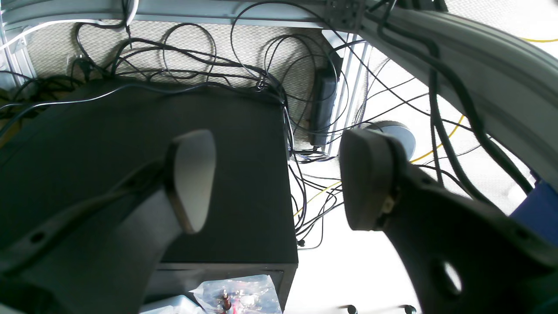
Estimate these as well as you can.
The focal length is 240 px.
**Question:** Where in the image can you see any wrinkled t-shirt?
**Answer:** not in frame

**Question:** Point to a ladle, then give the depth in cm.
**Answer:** not found

**Question:** What's the distance from my viewpoint to the black box at [250, 174]? Measure in cm. Digits only.
**Answer:** 36.8

